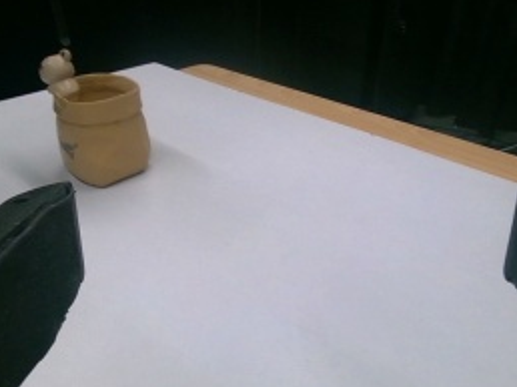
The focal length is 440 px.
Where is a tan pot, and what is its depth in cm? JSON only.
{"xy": [103, 135], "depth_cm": 35.0}
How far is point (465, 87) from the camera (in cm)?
177.2
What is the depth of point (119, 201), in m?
0.353
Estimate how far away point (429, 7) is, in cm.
161.6
